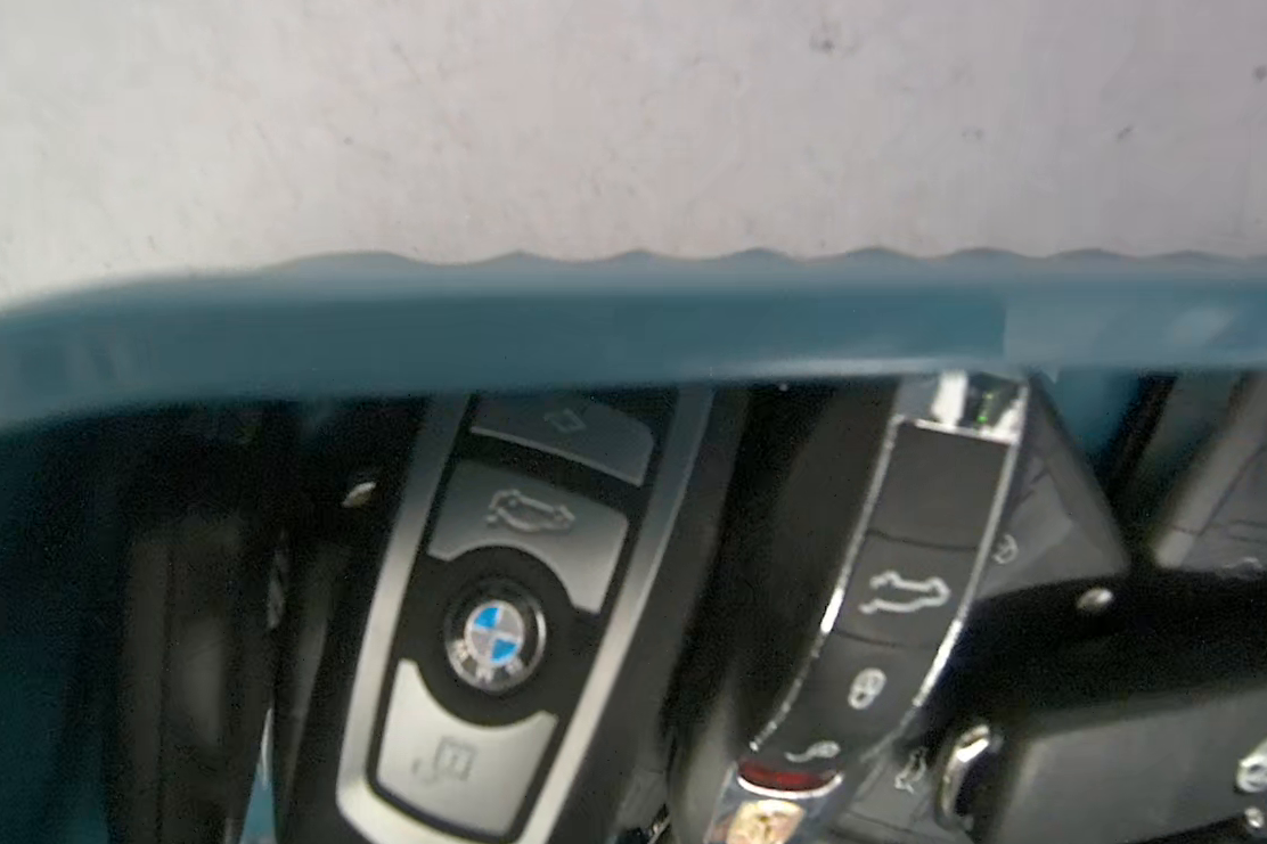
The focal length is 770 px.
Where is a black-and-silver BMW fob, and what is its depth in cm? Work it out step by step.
Position in the image: (490, 662)
Endpoints: (345, 599), (659, 705)
Apparent span = sqrt((659 - 345)**2 + (705 - 599)**2) = 331 px
Physical span ~ 3.5 cm
Distance = focal length * physical span / apparent span = 770 * 3.5 / 331 = 8.1 cm
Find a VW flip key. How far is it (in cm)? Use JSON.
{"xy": [1165, 719], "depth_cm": 10.8}
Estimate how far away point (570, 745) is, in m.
0.078
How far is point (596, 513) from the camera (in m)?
0.081
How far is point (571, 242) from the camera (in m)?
0.102
